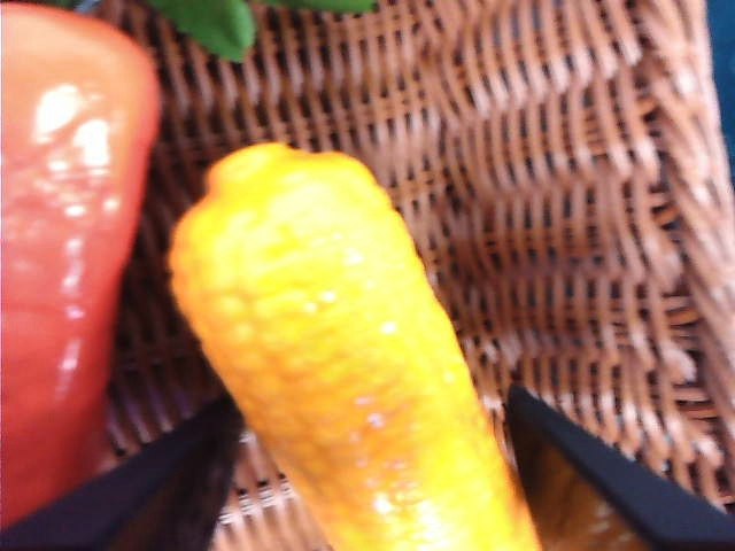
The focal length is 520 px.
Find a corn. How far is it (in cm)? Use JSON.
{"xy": [345, 369], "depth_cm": 9.2}
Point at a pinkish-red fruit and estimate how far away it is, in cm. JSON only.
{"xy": [57, 229], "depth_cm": 8.8}
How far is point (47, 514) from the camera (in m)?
0.074
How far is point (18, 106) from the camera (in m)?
0.079
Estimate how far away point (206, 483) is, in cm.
10.0
